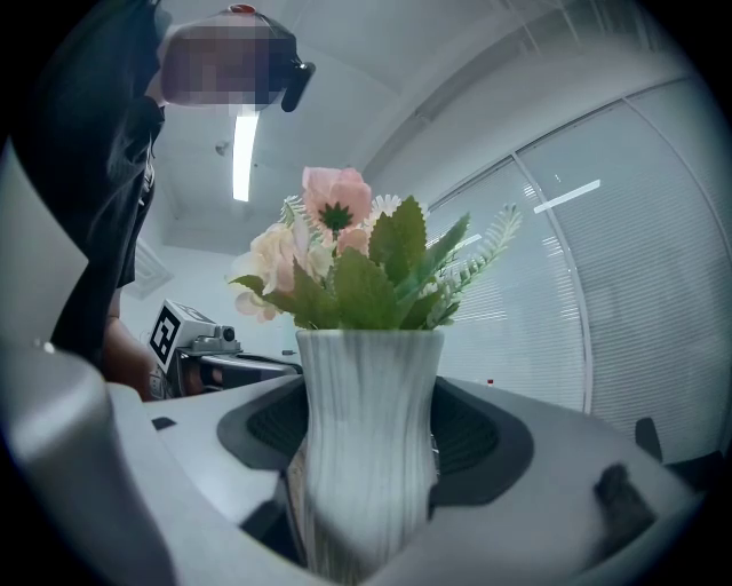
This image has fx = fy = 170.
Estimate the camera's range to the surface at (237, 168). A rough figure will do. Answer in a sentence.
Measured from the camera, the surface at (237, 168) is 4 ft away.

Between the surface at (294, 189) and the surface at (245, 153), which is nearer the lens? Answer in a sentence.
Looking at the surface at (245, 153) and the surface at (294, 189), the camera sits closer to the surface at (245, 153).

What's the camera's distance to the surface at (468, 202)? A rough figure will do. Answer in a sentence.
The z-distance from the camera to the surface at (468, 202) is 4 ft.

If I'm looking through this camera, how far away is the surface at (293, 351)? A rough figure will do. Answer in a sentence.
Relative to the camera, the surface at (293, 351) sits at a depth of 8 ft.

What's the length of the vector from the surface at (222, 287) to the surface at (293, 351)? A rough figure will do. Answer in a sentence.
The real-world distance between the surface at (222, 287) and the surface at (293, 351) is approximately 5 ft.

